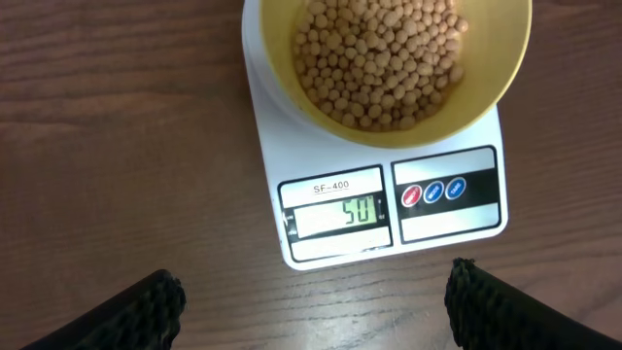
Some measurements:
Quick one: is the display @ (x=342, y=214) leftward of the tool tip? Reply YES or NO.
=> NO
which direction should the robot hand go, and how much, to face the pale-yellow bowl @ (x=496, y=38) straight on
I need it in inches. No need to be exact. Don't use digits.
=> three inches to the right, three inches up
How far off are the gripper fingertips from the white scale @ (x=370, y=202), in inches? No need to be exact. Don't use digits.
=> five inches
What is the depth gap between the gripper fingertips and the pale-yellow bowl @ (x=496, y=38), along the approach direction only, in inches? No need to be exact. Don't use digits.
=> four inches
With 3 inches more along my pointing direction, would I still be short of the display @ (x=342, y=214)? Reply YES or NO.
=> YES
